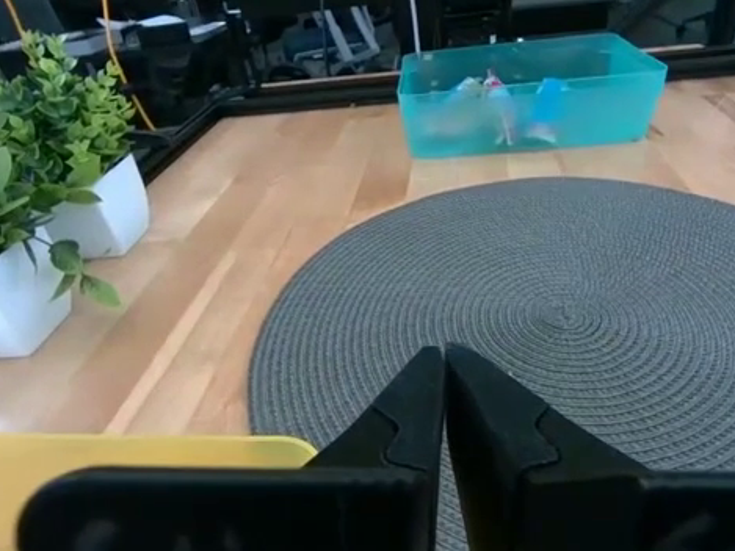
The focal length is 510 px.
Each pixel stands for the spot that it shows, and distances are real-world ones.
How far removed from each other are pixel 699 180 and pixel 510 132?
0.575ft

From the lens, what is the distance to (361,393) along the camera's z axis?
271mm

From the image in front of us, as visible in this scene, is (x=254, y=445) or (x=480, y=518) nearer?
(x=480, y=518)

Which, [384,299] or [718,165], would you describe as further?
[718,165]

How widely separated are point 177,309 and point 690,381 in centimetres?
32.0

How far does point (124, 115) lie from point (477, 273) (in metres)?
0.318

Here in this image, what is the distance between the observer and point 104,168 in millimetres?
405

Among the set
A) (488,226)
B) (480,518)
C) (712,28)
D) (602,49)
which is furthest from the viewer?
(712,28)

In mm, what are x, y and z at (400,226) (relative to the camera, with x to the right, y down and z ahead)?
(27, -40, 414)

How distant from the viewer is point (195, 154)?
0.636m

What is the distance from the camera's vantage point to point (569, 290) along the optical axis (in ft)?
1.035

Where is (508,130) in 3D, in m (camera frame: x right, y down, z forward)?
(0.140, -0.144, 0.497)

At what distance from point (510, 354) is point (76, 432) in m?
0.241

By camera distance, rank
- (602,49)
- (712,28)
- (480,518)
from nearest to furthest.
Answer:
(480,518), (602,49), (712,28)

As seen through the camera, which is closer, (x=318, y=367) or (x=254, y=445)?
(x=254, y=445)

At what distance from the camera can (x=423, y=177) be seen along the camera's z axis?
488mm

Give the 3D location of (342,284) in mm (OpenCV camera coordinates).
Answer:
(-17, 6, 358)

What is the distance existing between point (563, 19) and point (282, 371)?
0.897 metres

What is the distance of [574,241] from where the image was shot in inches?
14.19

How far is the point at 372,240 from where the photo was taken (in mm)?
404

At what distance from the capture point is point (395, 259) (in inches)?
14.76

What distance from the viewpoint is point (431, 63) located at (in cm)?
63.6

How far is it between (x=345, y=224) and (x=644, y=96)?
308mm
